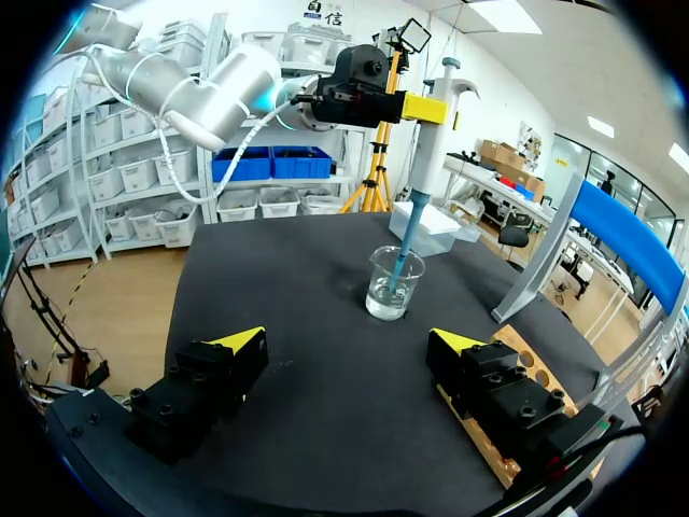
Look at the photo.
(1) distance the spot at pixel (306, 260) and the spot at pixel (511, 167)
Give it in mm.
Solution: 3285 mm
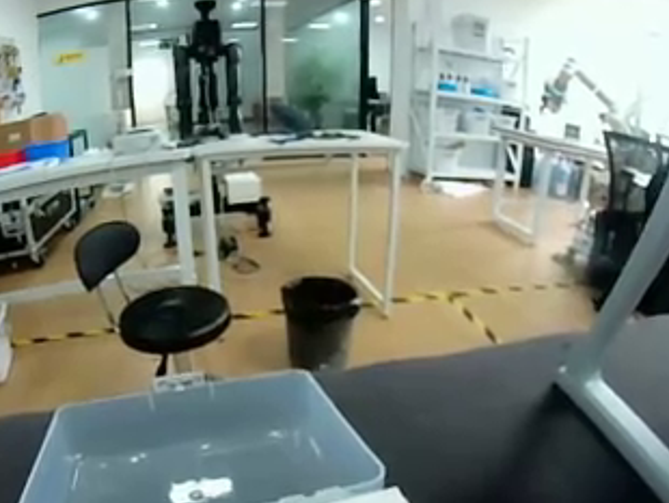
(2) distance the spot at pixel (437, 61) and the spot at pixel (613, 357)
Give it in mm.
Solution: 4349 mm
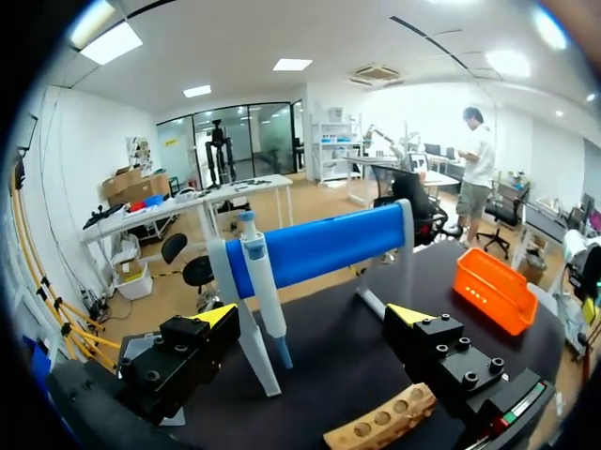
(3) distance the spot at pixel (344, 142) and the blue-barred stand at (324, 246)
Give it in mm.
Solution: 4678 mm
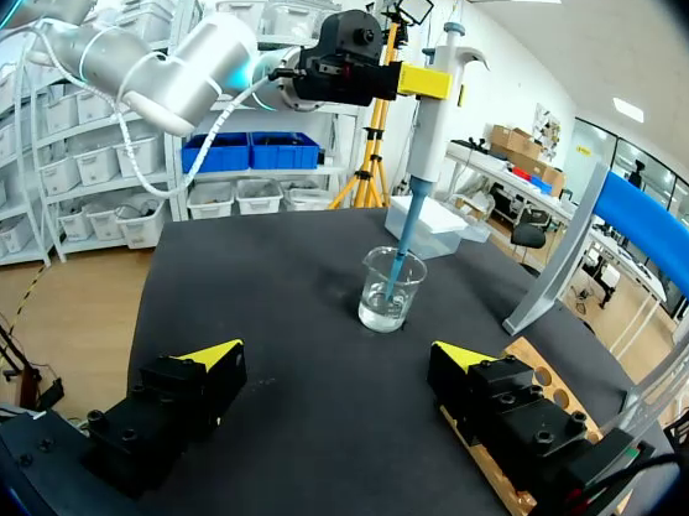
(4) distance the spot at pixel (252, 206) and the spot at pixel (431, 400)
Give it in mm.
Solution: 1594 mm
